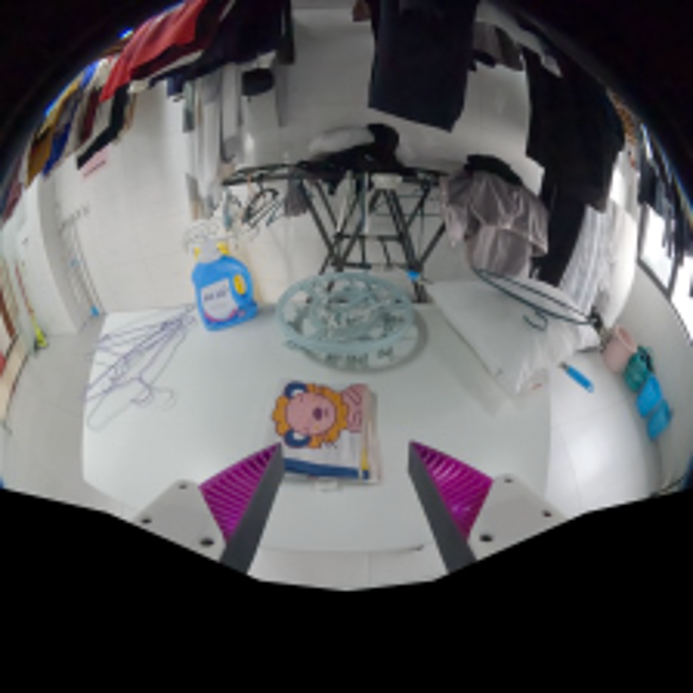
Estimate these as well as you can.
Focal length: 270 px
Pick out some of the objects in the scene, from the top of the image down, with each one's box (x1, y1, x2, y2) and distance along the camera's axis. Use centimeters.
1. black folding rack: [223, 164, 446, 303], 149.0 cm
2. gray hanging garment: [439, 170, 548, 275], 93.8 cm
3. gray hanging garment: [285, 176, 309, 217], 122.2 cm
4. blue detergent bottle: [192, 241, 257, 331], 59.7 cm
5. round plastic drying rack: [275, 272, 415, 365], 65.4 cm
6. cartoon lion book: [272, 381, 377, 483], 44.1 cm

